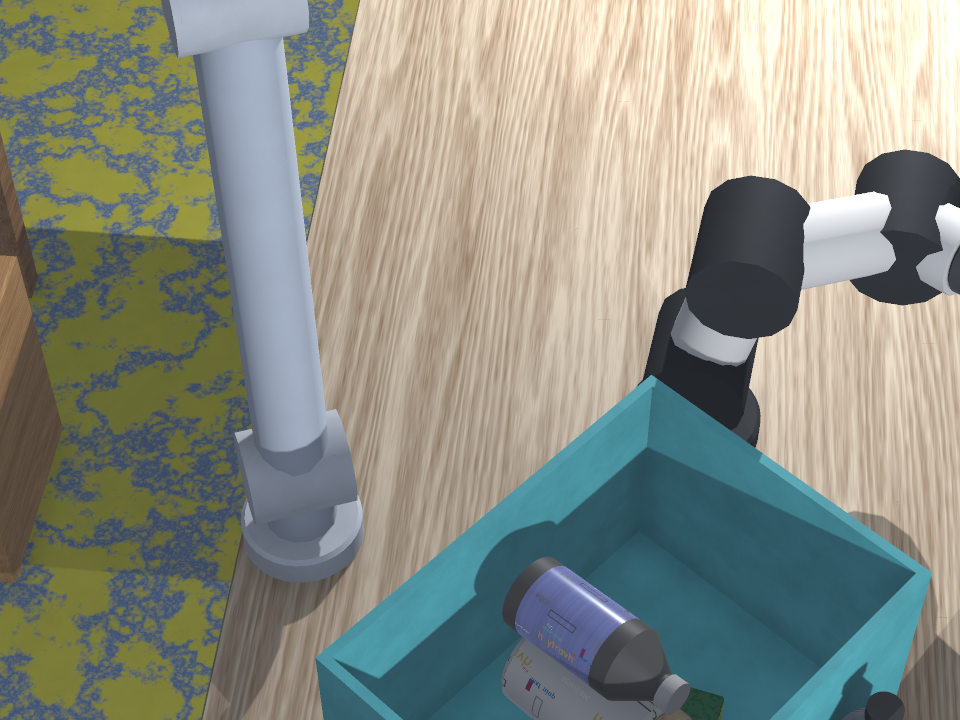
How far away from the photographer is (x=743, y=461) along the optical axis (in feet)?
5.639

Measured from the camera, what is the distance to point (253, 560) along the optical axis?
74.62 inches

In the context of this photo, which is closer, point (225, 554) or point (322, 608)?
point (322, 608)

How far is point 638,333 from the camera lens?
208.6 cm

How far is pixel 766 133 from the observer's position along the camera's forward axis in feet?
7.469

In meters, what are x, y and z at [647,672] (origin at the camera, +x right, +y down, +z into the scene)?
(0.133, 0.248, 1.602)

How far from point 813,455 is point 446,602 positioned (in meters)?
0.476

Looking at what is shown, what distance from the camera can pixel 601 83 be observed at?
7.653ft

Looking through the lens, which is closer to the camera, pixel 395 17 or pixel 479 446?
pixel 479 446

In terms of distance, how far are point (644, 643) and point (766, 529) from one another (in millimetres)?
203

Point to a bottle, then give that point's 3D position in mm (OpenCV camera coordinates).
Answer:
(592, 636), at (90, 221, 1615)

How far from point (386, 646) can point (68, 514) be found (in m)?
1.481

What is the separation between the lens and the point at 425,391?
6.686 ft

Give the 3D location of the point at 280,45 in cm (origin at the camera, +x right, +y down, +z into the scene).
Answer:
(-14.5, -22.9, 146.9)

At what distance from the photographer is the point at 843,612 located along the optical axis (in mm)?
1741

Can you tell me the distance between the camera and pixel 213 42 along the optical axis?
142.1 centimetres

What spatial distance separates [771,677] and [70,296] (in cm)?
180.2

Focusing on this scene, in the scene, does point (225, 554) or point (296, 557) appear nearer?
point (296, 557)
